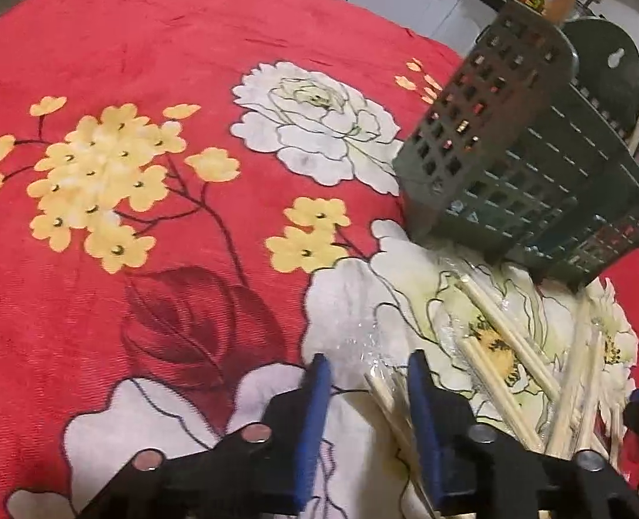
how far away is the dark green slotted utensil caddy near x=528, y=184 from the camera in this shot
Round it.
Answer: 15 cm
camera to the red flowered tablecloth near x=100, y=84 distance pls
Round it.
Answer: 15 cm
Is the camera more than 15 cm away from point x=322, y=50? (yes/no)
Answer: yes
